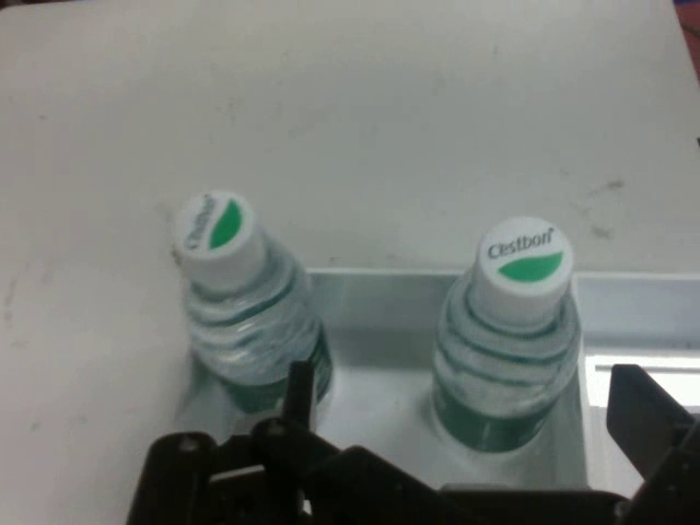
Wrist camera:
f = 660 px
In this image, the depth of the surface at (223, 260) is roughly 225 millimeters.
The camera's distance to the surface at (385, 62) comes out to 528 millimeters.
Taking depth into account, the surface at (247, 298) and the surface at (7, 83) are 434 millimeters apart.
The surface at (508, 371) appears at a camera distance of 262 millimeters.
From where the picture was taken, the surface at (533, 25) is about 531 millimeters away.
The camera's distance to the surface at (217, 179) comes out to 490 millimeters.
